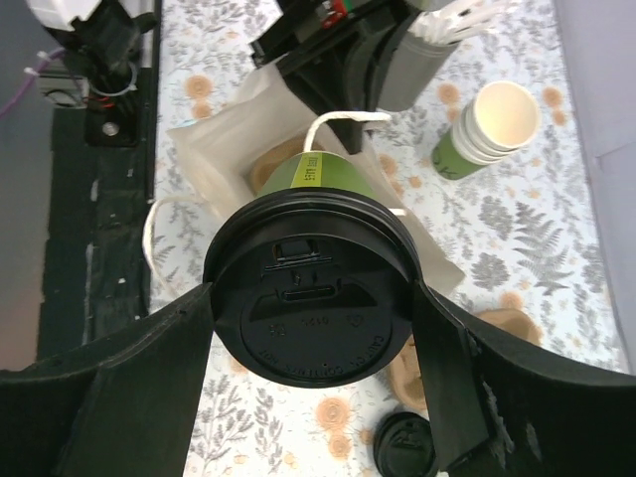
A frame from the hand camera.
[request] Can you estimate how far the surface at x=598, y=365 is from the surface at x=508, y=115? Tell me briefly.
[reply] roughly 418 millimeters
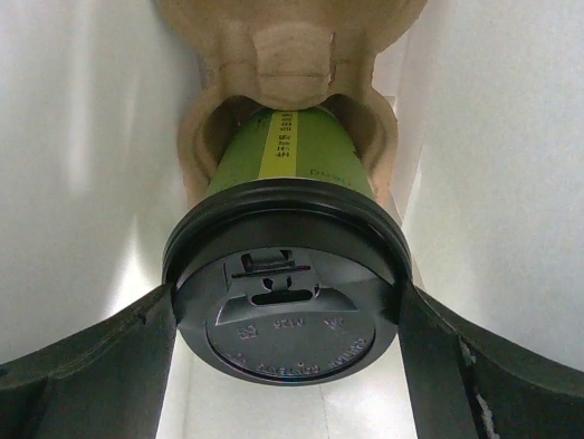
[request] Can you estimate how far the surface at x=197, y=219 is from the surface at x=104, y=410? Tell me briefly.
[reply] roughly 66 millimeters
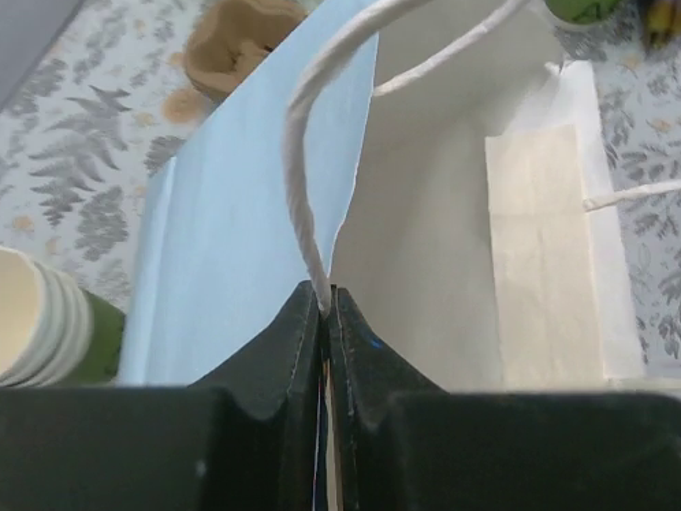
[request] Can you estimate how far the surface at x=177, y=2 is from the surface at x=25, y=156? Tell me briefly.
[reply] roughly 229 millimeters
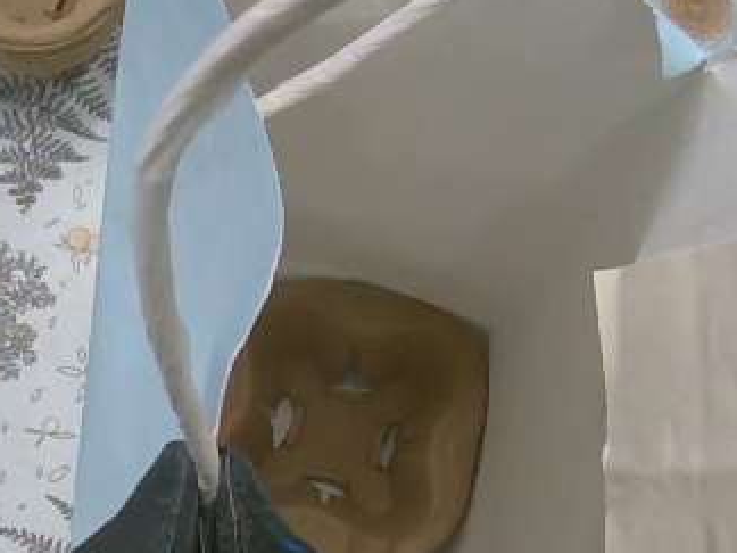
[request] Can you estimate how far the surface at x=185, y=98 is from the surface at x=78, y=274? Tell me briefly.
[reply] roughly 309 millimeters
